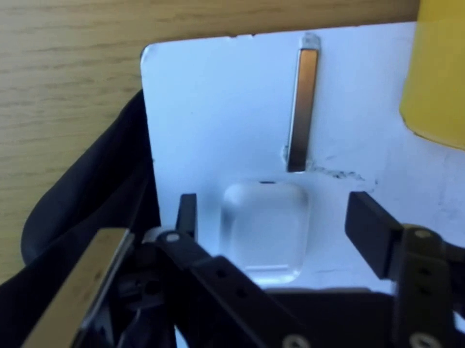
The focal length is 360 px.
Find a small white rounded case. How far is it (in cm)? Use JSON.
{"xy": [266, 232], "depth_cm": 17.2}
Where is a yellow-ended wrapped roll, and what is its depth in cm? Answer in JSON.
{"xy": [460, 82], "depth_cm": 13.7}
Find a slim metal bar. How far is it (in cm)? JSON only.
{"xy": [303, 108], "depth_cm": 16.7}
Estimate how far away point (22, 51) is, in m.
0.156
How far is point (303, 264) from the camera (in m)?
0.199
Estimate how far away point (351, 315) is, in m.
0.088
